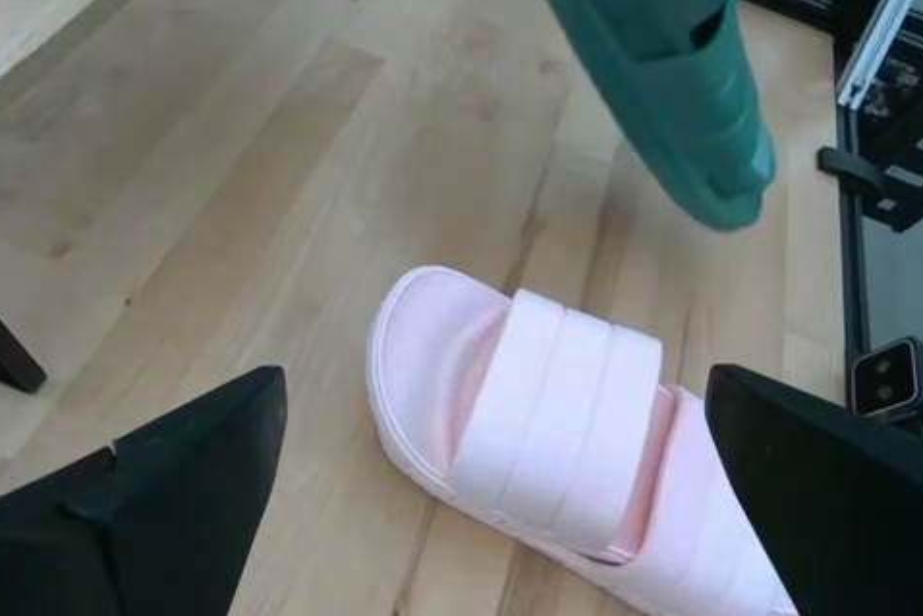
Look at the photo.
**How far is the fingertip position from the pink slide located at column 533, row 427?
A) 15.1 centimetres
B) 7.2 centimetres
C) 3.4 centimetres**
A

